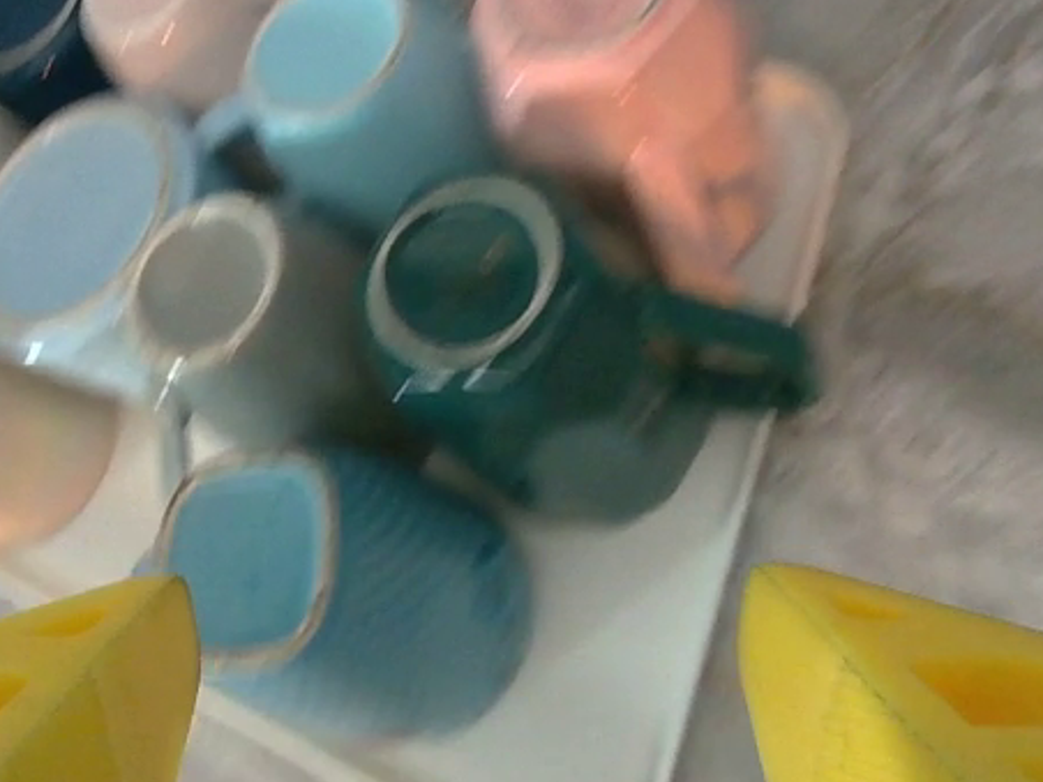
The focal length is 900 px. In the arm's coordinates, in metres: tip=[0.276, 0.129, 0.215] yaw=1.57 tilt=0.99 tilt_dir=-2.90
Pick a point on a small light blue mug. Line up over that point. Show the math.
Small light blue mug: at (72, 208)
Where the gripper would land: (710, 708)
Gap right in the image ~ -0.183 m
Gap up in the image ~ 0.160 m
Image right, in the arm's axes = (cos(yaw), sin(yaw)) = (cos(1.57), sin(1.57)) = (0.001, 1.000)
Image up, in the arm's axes = (-sin(yaw), cos(yaw)) = (-1.000, 0.001)
Move = gap right * image right + gap up * image up = -0.183 * (0.001, 1.000) + 0.160 * (-1.000, 0.001) = (-0.160, -0.183) m
New position = tip + move = (0.276, 0.129) + (-0.160, -0.183) = (0.116, -0.054) m
Length of the move = sqrt((-0.160)**2 + (-0.183)**2) = 0.243 m
Lined up already (within 0.02 m)? 0.243 >= 0.02, so no
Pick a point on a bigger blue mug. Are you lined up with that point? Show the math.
Bigger blue mug: at (358, 596)
Where the gripper would land: (710, 708)
Gap right in the image ~ -0.065 m
Gap up in the image ~ 0.022 m
Image right, in the arm's axes = (cos(yaw), sin(yaw)) = (cos(1.57), sin(1.57)) = (0.001, 1.000)
Image up, in the arm's axes = (-sin(yaw), cos(yaw)) = (-1.000, 0.001)
Move = gap right * image right + gap up * image up = -0.065 * (0.001, 1.000) + 0.022 * (-1.000, 0.001) = (-0.022, -0.065) m
New position = tip + move = (0.276, 0.129) + (-0.022, -0.065) = (0.254, 0.064) m
Length of the move = sqrt((-0.022)**2 + (-0.065)**2) = 0.069 m
Lined up (within 0.02 m)? 0.069 >= 0.02, so no
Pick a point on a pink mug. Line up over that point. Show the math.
Pink mug: at (610, 40)
Where the gripper would land: (710, 708)
Gap right in the image ~ 0.012 m (measured in the arm's xy plane; from this camera angle, the point appears left of the landing spot)
Gap up in the image ~ 0.145 m
Image right, in the arm's axes = (cos(yaw), sin(yaw)) = (cos(1.57), sin(1.57)) = (0.001, 1.000)
Image up, in the arm's axes = (-sin(yaw), cos(yaw)) = (-1.000, 0.001)
Move = gap right * image right + gap up * image up = 0.012 * (0.001, 1.000) + 0.145 * (-1.000, 0.001) = (-0.145, 0.012) m
New position = tip + move = (0.276, 0.129) + (-0.145, 0.012) = (0.131, 0.141) m
Length of the move = sqrt((-0.145)**2 + 0.012**2) = 0.145 m
Lined up already (within 0.02 m)? 0.145 >= 0.02, so no
